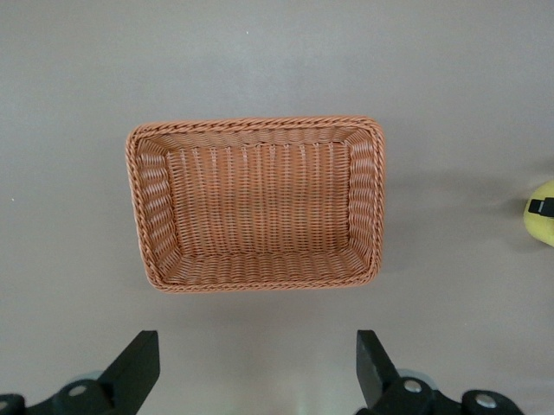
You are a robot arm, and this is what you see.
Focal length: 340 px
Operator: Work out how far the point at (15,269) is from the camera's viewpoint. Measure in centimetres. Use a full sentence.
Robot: The distance between the lens and the point at (15,269) is 53.3cm.
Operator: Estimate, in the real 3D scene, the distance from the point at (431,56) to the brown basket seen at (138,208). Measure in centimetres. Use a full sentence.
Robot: Between the point at (431,56) and the brown basket seen at (138,208), the distance is 46.0cm.
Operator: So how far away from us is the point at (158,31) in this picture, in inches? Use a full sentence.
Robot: The estimated depth of the point at (158,31) from the camera is 17.9in.
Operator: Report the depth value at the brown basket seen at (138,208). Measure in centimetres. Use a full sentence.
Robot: The brown basket seen at (138,208) lies at roughly 45.3cm from the camera.
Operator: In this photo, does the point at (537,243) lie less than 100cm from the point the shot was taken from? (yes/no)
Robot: Yes
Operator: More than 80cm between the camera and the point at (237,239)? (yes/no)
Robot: No
